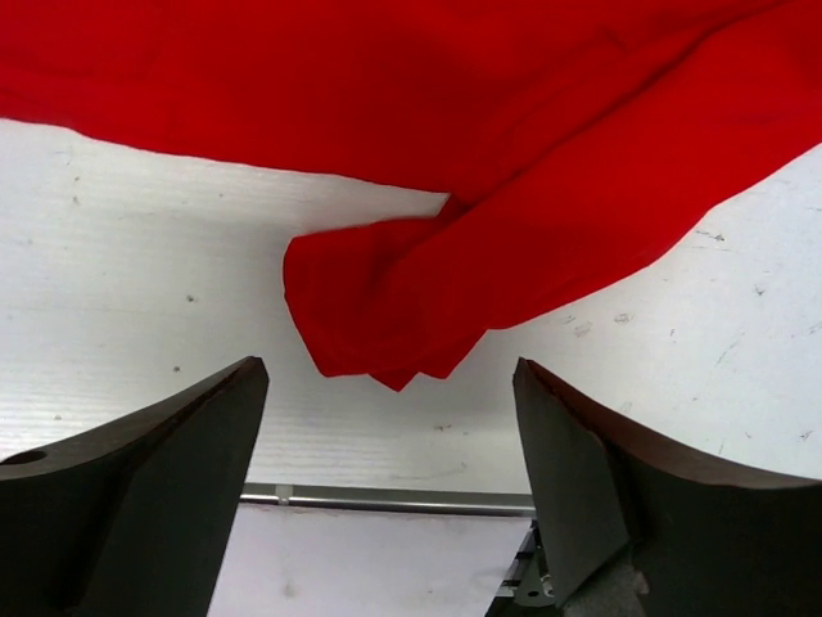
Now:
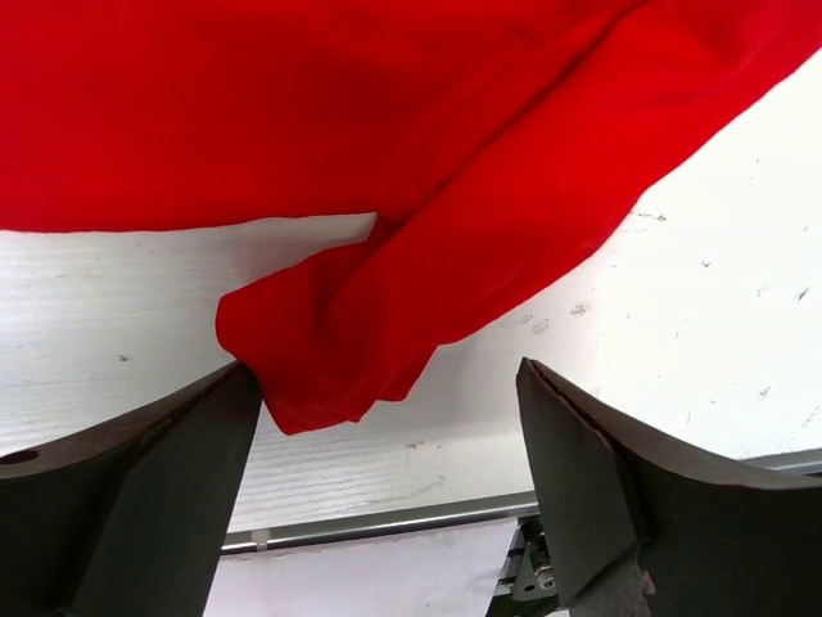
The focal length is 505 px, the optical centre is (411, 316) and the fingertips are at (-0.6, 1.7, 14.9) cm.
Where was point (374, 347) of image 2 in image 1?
[423, 320]
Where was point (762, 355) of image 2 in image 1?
[807, 395]
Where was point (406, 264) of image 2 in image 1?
[467, 245]
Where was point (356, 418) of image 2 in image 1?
[396, 386]
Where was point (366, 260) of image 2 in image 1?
[432, 235]
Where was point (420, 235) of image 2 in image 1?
[484, 220]
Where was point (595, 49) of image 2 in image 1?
[681, 62]
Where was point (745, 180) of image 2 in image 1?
[815, 212]
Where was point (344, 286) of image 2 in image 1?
[407, 256]
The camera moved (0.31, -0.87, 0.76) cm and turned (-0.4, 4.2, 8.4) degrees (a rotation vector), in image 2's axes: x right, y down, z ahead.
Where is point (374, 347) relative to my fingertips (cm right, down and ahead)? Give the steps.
Same point in image 1: (423, 320)
Lens distortion: small
With the camera's turn undone = (423, 320) rotated by (0.4, -4.2, -8.4) degrees = (386, 317)
Disparity in y = 317 − 347 = -30 px
Pixels from centre = 317 − 316 = 1 px
Depth = (focal length × move down − pixels from centre × move ahead) ÷ disparity = (505 × (-0.87) − 1 × 0.76) ÷ (-30) = (-439.35 − 0.76) ÷ (-30) = -440.11 ÷ (-30) = 14.7 cm
Right of the camera = (x − centre x) × depth ÷ focal length = (374 − 411) × 14.7 ÷ 505 = -1.1 cm
Down from the camera = (y − centre y) × depth ÷ focal length = (347 − 316) × 14.7 ÷ 505 = 0.9 cm
From the fingertips = (right, down, depth) − fingertips = (-1.1, 0.9, 14.7) − (-0.6, 1.7, 14.9) = (-0.5, -0.8, -0.2) cm
Between the fingers? yes
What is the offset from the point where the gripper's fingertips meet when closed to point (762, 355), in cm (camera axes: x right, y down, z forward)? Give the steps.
Same point in image 1: (807, 395)
Lens distortion: small
With the camera's turn undone = (807, 395) rotated by (0.4, -4.2, -8.4) degrees = (757, 334)
Disparity in y = 334 − 355 = -21 px
Pixels from centre = 334 − 316 = 18 px
Depth = (focal length × move down − pixels from centre × move ahead) ÷ disparity = (505 × (-0.87) − 18 × 0.76) ÷ (-21) = (-439.35 − 13.68) ÷ (-21) = -453.03 ÷ (-21) = 21.6 cm
Right of the camera ≈ 15.2 cm
Down from the camera ≈ 1.7 cm
From the fingertips = (right, down, depth) − fingertips = (15.2, 1.7, 21.6) − (-0.6, 1.7, 14.9) = (15.8, 0.0, 6.7) cm
Between the fingers? no
